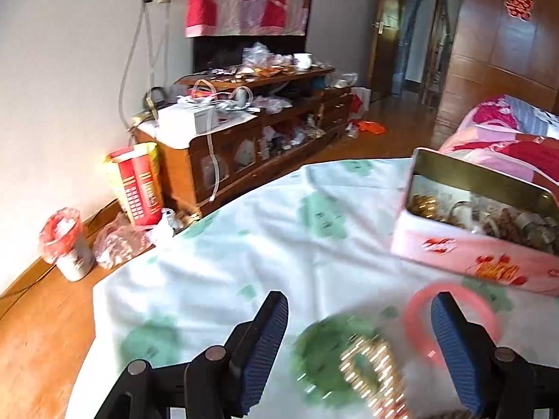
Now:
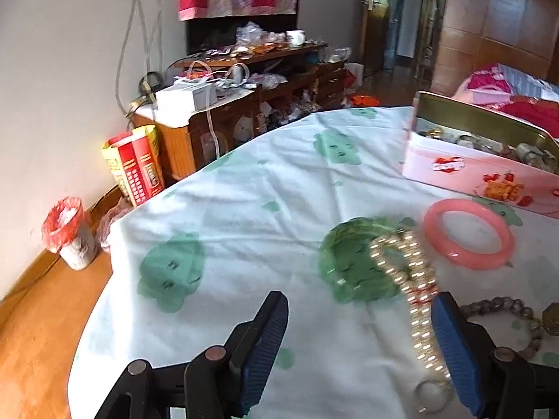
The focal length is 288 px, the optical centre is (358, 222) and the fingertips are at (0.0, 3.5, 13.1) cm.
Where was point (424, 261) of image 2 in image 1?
[394, 376]
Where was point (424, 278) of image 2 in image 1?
[393, 394]
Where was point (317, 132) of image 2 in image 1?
[304, 195]
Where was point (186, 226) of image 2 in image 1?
[165, 307]
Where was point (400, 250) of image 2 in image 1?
[371, 362]
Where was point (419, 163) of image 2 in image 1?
[409, 242]
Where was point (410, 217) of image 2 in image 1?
[392, 306]
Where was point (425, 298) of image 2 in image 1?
[390, 414]
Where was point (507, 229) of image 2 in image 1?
[495, 316]
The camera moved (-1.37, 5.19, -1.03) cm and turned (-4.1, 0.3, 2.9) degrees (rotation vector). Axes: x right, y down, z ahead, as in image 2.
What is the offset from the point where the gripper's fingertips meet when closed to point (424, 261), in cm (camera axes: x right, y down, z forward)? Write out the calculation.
Match in image 1: (394, 376)
Lens distortion: too large to triangulate
Estimated depth ≈ 15.7 cm
Right of the camera = (x − centre x) × depth / focal length = (424 − 358) × 15.7 / 288 = 3.6 cm
Down from the camera = (y − centre y) × depth / focal length = (261 − 222) × 15.7 / 288 = 2.1 cm
Offset = (right, down, depth) − fingertips = (3.6, 2.1, 15.7) − (0.0, 3.5, 13.1) = (3.6, -1.4, 2.6) cm
Would closing now pinch that exact spot? no
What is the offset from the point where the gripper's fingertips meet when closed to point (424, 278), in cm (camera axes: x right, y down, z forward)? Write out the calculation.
Match in image 1: (393, 394)
Lens distortion: too large to triangulate
Estimated depth ≈ 15.1 cm
Right of the camera ≈ 3.6 cm
Down from the camera ≈ 3.0 cm
Offset = (right, down, depth) − fingertips = (3.6, 3.0, 15.1) − (0.0, 3.5, 13.1) = (3.6, -0.5, 2.0) cm
Would closing now pinch that exact spot? no
